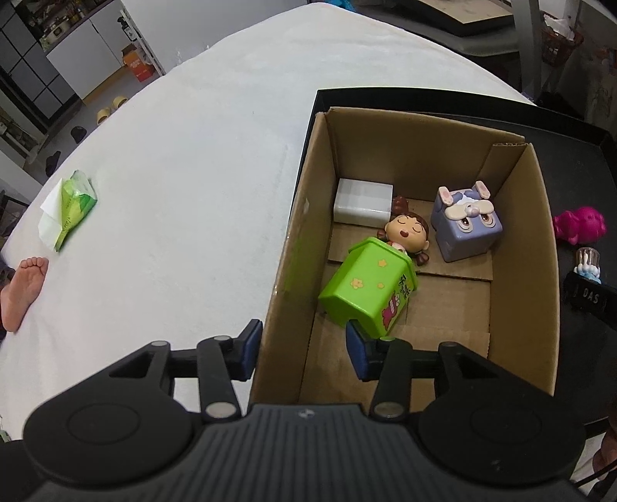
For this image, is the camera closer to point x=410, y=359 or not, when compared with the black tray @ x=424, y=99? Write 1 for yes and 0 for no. 1
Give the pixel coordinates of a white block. x=363, y=201
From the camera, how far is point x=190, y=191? 12.5in
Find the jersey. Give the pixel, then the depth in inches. jersey not found
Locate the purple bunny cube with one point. x=467, y=224
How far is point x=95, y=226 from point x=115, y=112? 13.2in
